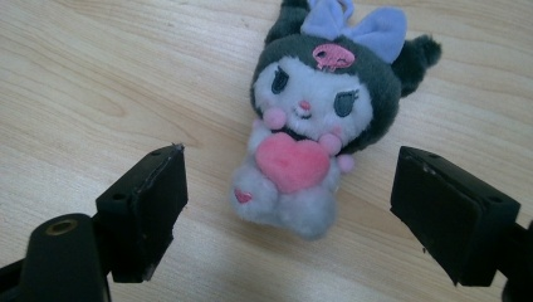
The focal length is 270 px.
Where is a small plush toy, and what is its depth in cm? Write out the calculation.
Position in the image: (337, 69)
Endpoints: (255, 71), (367, 144)
Size in pixels = √((367 − 255)² + (144 − 71)²) = 134 px
True size ≈ 6.3 cm
Depth = focal length × true size ÷ size in pixels = 270 × 6.3 ÷ 134 = 12.7 cm
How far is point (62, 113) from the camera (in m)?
0.162
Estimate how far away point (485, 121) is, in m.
0.171
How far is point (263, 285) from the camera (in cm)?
16.0
